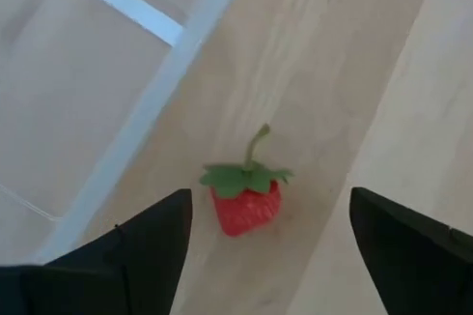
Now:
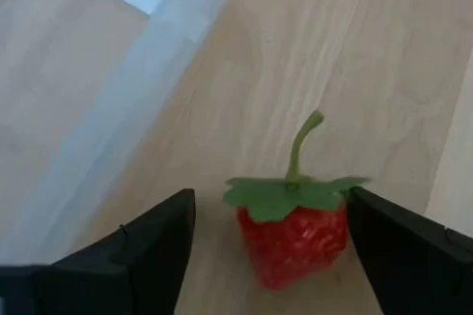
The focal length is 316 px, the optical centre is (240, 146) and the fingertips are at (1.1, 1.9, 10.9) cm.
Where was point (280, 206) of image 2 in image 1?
[236, 187]
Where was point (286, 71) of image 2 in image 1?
[254, 83]
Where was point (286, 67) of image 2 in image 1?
[254, 80]
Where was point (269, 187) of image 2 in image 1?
[232, 173]
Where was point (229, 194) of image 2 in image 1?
[203, 178]
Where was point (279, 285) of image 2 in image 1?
[235, 234]
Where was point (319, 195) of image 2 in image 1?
[262, 181]
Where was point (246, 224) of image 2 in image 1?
[214, 198]
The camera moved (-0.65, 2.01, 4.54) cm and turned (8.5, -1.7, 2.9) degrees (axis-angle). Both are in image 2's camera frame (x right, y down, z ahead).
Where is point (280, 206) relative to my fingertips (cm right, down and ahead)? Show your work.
Match in image 1: (236, 187)
Lens distortion: small
Corrected for the turn = (236, 187) rotated by (-8.5, 1.7, -2.9) degrees = (249, 236)
Disparity in x = 249 − 280 = -31 px
Pixels from centre = 249 − 240 = 9 px
Depth = (focal length × move right − pixels from centre × move ahead) ÷ disparity = (316 × (-0.65) − 9 × 4.54) ÷ (-31) = (-205.4 − 40.86) ÷ (-31) = -246.26 ÷ (-31) = 7.9 cm
Right of the camera = (x − centre x) × depth ÷ focal length = (280 − 240) × 7.9 ÷ 316 = 1.0 cm
Down from the camera = (y − centre y) × depth ÷ focal length = (206 − 146) × 7.9 ÷ 316 = 1.5 cm
From the fingertips = (right, down, depth) − fingertips = (1.0, 1.5, 7.9) − (1.1, 1.9, 10.9) = (-0.1, -0.4, -3.0) cm
If I closed now, would that point be between the fingertips? maybe
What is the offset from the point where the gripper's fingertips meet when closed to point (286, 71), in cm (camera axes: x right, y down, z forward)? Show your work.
Match in image 1: (254, 83)
Lens distortion: small
Corrected for the turn = (254, 83) rotated by (-8.5, 1.7, -2.9) degrees = (261, 130)
Disparity in y = 130 − 71 = 59 px
Pixels from centre = 130 − 146 = -16 px
Depth = (focal length × move down − pixels from centre × move ahead) ÷ disparity = (316 × 2.01 − (-16) × 4.54) ÷ 59 = (635.16 − (-72.64)) ÷ 59 = 707.8 ÷ 59 = 12.0 cm
Right of the camera = (x − centre x) × depth ÷ focal length = (286 − 240) × 12.0 ÷ 316 = 1.7 cm
Down from the camera = (y − centre y) × depth ÷ focal length = (71 − 146) × 12.0 ÷ 316 = -2.8 cm
From the fingertips = (right, down, depth) − fingertips = (1.7, -2.8, 12.0) − (1.1, 1.9, 10.9) = (0.6, -4.7, 1.1) cm
If I closed now, would that point be between the fingertips? no
